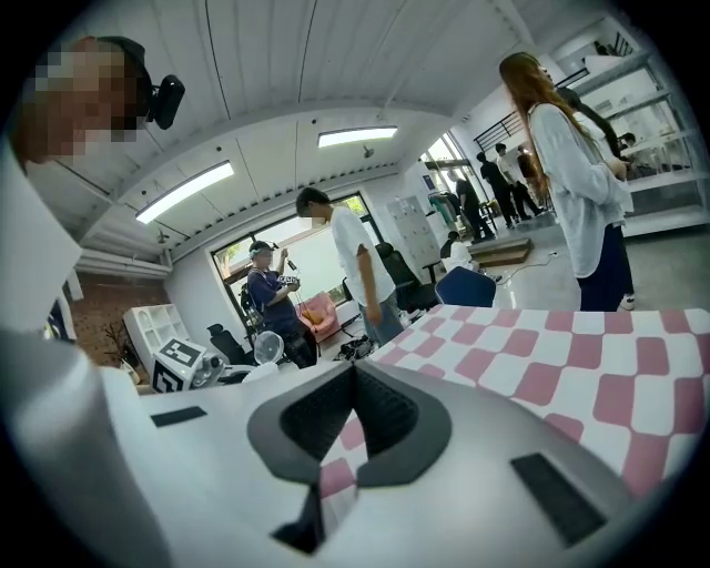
Query: Identify the one closer to the camera: the surface at (406, 352) or the surface at (373, 166).
Result: the surface at (406, 352)
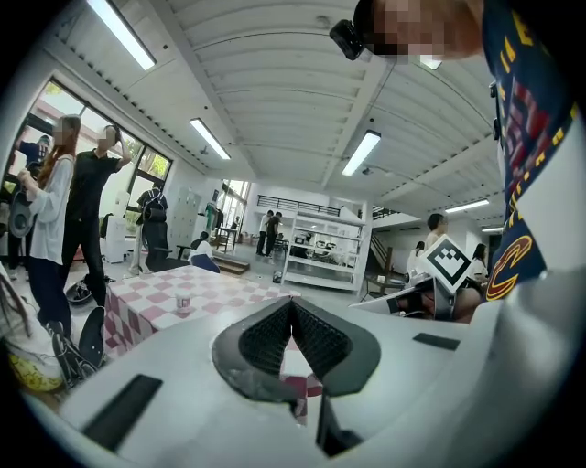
Query: Identify the one closer to the camera: the surface at (377, 192) or the surface at (336, 295).
Result: the surface at (336, 295)
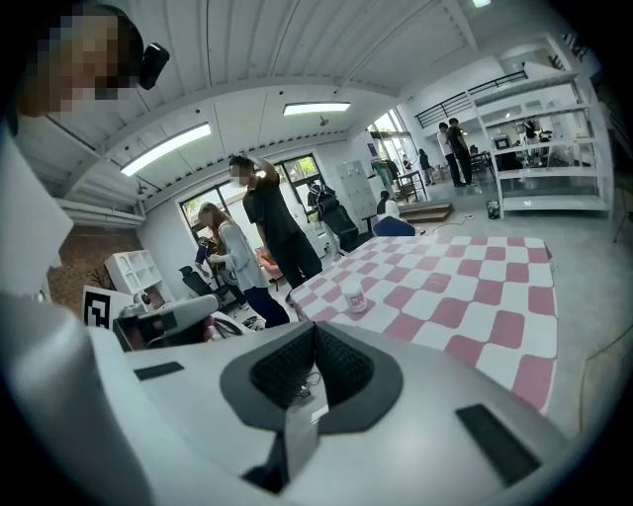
Query: Identify the one closer to the camera: the surface at (343, 316) or the surface at (202, 333).
Result: the surface at (202, 333)
